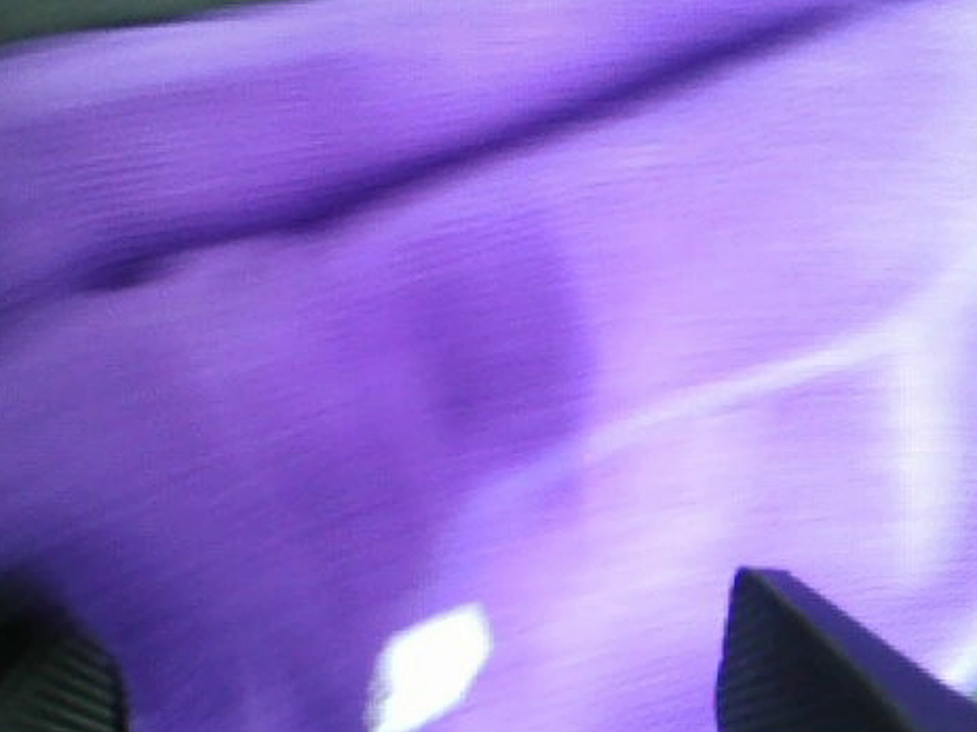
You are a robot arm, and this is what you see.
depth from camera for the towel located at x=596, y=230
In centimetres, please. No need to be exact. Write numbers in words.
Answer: Fourteen centimetres
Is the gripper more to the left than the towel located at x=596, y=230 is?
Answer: Yes
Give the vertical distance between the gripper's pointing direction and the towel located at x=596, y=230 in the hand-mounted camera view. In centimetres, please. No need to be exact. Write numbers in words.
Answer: Up four centimetres
